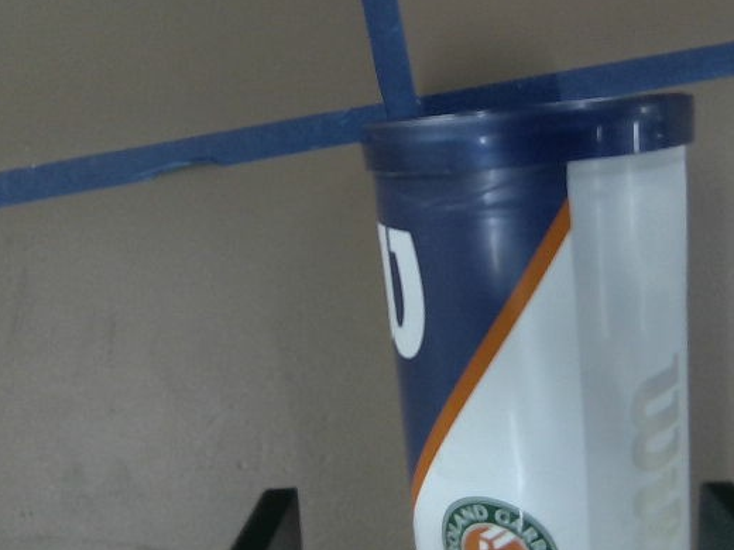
How much should the end effector move right or left, up or down, and forward or back to get to the can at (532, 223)? Round it. 0 inches to the right, 3 inches up and 1 inch back to reach the can.
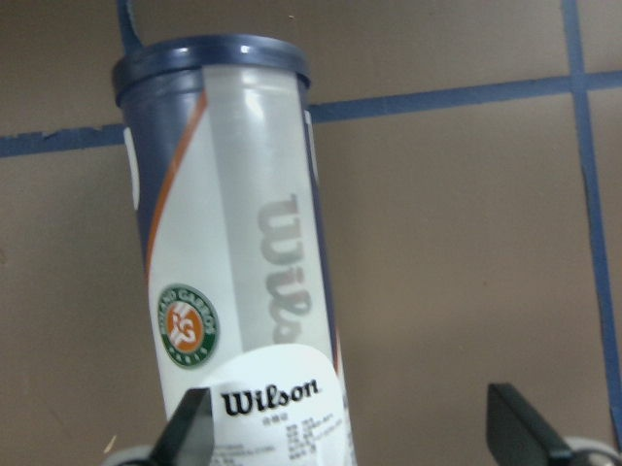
How much should the end effector move right or left, up or down, and forward or back to get to the can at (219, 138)? Round it. 2 inches to the left, 4 inches up and 0 inches back to reach the can.
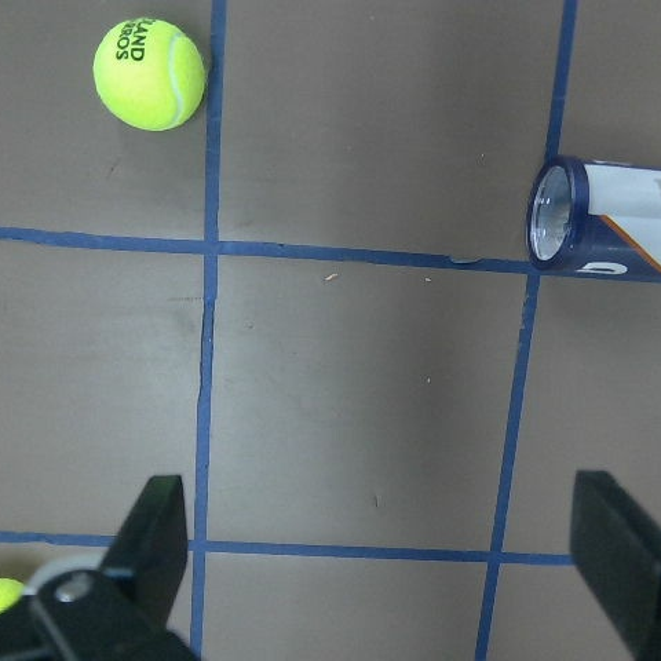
How much should the end effector move right or left, up or down, and forward or back to get to the can? Round it. 6 inches to the right, 2 inches up and 10 inches forward to reach the can.
